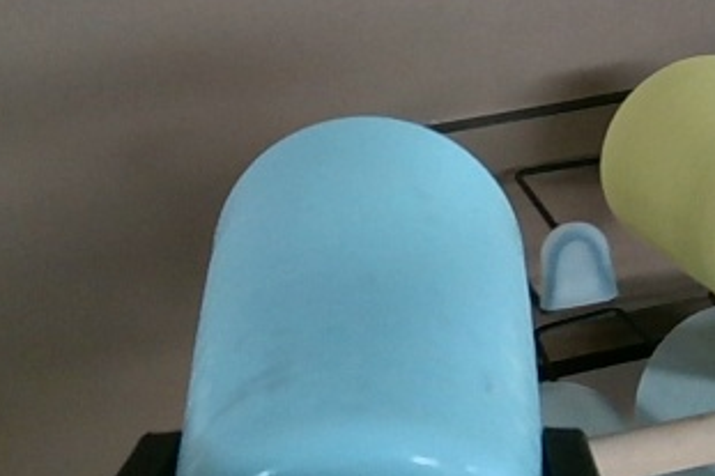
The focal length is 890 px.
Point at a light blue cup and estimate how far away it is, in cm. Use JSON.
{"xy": [357, 433], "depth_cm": 11.9}
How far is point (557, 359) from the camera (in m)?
0.428
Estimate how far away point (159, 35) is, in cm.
37.5
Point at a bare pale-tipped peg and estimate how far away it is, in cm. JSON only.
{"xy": [575, 263], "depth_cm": 25.1}
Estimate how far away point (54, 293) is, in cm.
39.5
